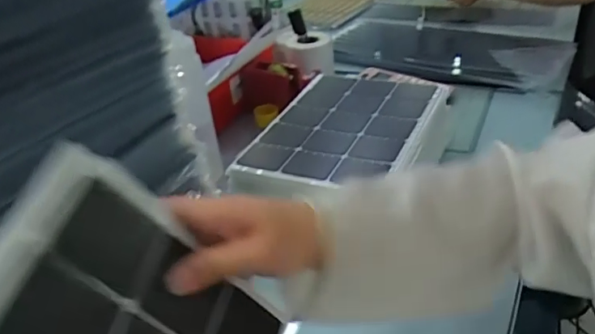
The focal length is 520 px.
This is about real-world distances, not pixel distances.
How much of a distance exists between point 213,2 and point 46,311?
2.913ft

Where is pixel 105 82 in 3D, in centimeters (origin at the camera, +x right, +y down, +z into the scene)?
(-18.6, -8.2, 50.9)

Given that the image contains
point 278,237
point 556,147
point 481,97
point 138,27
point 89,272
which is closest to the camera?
point 89,272

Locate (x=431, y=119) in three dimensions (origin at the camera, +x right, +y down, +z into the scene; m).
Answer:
(0.167, -0.059, 0.641)

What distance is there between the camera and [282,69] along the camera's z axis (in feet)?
2.855

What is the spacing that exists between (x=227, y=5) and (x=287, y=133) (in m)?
0.492

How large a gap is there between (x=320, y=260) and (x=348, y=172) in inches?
9.04

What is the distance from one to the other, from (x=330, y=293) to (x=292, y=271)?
0.120ft

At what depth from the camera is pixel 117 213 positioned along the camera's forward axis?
29.9 cm

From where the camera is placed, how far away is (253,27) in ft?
3.562

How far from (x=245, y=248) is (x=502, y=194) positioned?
7.57 inches

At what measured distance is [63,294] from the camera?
0.889 ft

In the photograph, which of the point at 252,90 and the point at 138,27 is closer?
the point at 138,27

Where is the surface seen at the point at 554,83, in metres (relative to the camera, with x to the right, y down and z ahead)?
(0.415, -0.134, 0.826)

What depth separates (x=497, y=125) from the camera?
781 mm

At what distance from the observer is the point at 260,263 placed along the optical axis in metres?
0.328

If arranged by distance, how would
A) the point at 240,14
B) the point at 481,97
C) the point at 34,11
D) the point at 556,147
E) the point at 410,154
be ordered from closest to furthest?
the point at 556,147 < the point at 34,11 < the point at 410,154 < the point at 481,97 < the point at 240,14

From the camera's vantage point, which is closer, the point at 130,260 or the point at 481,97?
the point at 130,260

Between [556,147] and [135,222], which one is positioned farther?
[556,147]

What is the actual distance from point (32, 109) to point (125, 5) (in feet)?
0.422

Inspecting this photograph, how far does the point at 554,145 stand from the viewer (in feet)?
1.273

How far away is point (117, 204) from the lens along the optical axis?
0.983ft

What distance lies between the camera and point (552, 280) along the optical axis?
41.3cm
